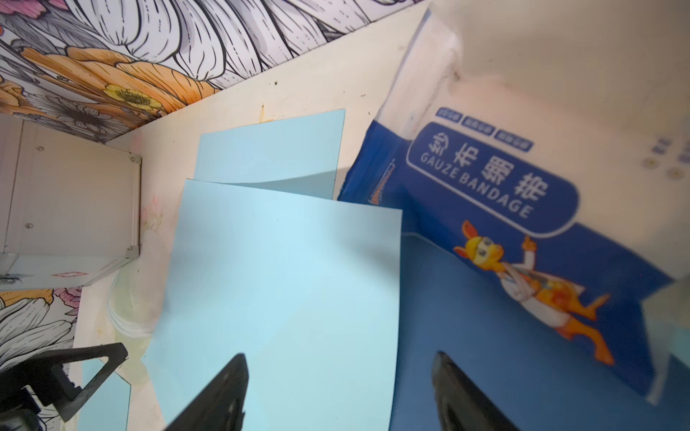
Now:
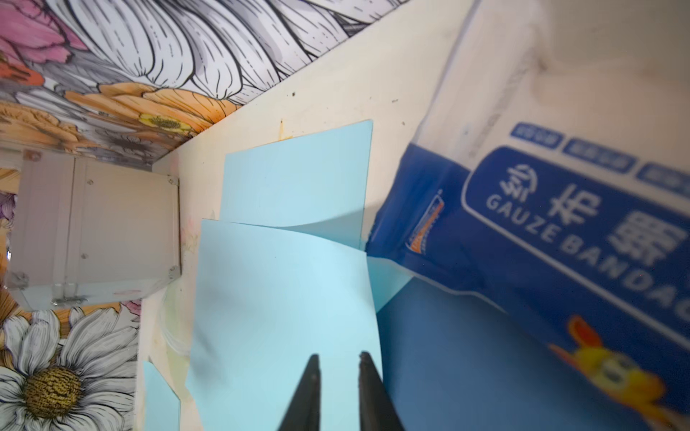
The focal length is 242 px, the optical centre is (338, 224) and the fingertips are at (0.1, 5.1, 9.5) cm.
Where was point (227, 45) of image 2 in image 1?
[217, 30]
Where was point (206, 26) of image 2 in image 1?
[199, 9]
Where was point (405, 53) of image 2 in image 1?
[372, 60]
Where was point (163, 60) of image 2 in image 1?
[148, 34]
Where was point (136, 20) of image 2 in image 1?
out of view
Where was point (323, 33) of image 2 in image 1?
[306, 35]
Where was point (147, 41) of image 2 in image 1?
[136, 13]
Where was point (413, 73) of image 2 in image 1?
[377, 75]
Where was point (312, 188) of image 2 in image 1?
[291, 160]
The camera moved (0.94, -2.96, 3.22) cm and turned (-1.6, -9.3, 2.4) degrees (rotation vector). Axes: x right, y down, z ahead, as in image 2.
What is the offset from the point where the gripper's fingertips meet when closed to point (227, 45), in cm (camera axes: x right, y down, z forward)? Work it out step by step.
Match in image 1: (217, 30)
Lens distortion: small
Without the rotation = (217, 30) rotated by (1.6, 9.3, -2.4) degrees = (253, 36)
Parallax in x = 253 − 227 = 26 px
Pixels from centre = 253 − 338 = -85 px
Depth = (focal length × move right − pixels from centre × move ahead) / parallax = (242 × 0.94 − (-85) × 3.22) / 26 = (227.48 − (-273.7)) / 26 = 501.18 / 26 = 19.3 cm
Right of the camera ≈ -8.9 cm
Down from the camera ≈ -13.4 cm
From the fingertips = (right, down, depth) − fingertips = (-8.9, -13.4, 19.3) − (0.1, 5.1, 9.5) = (-9.0, -18.5, 9.8) cm
Is that point where the fingertips would close? no
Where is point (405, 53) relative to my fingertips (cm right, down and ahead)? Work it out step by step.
Match in image 1: (372, 60)
Lens distortion: small, but non-square pixels can throw off triangulation
Estimated depth ≈ 13.5 cm
Right of the camera ≈ 3.7 cm
Down from the camera ≈ -8.9 cm
From the fingertips = (right, down, depth) − fingertips = (3.7, -8.9, 13.5) − (0.1, 5.1, 9.5) = (3.6, -14.0, 4.0) cm
Is that point where the fingertips would close? no
